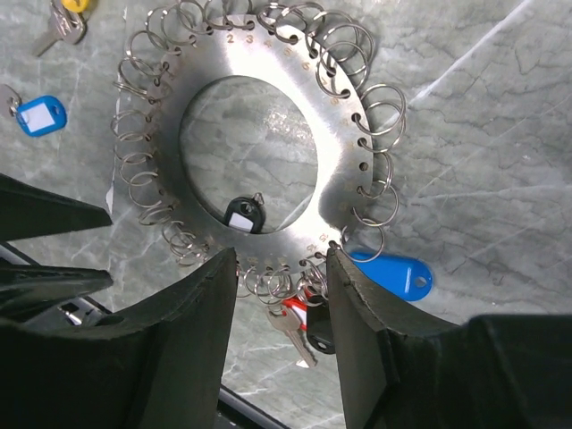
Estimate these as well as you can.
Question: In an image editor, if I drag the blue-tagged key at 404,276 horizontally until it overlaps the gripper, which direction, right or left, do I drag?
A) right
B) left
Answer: B

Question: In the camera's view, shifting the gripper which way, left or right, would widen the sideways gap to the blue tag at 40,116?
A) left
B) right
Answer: B

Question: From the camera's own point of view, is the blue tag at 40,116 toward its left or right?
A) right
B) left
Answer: B

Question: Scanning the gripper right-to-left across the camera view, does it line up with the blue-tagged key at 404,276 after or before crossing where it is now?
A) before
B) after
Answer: A

